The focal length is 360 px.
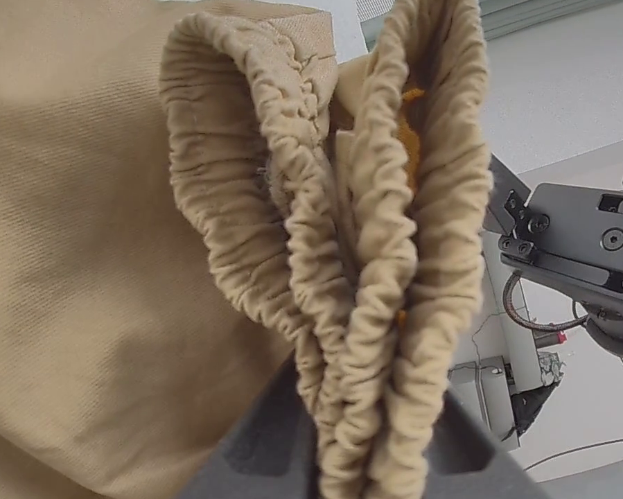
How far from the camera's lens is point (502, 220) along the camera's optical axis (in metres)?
0.16

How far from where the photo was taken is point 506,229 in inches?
6.51

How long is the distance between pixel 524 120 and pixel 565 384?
5.643 feet

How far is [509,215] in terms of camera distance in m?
0.16

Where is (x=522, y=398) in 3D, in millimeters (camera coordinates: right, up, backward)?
(1231, -973, -1969)

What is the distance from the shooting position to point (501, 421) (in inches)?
77.24

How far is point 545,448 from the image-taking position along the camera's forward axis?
2.06 meters

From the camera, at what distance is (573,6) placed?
4.147 ft

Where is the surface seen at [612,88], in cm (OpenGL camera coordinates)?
(155.2, 73.9, -132.3)

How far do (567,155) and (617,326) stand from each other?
5.946 feet

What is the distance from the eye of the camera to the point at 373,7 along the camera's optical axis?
4.550ft

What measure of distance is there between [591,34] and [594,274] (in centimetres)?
211.7

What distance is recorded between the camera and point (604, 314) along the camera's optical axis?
13.6 cm

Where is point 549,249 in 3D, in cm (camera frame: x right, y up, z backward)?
(11.1, -0.5, -14.9)

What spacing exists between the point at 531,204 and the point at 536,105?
180.9cm

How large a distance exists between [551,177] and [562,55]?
669 mm

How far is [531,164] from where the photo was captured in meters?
1.56
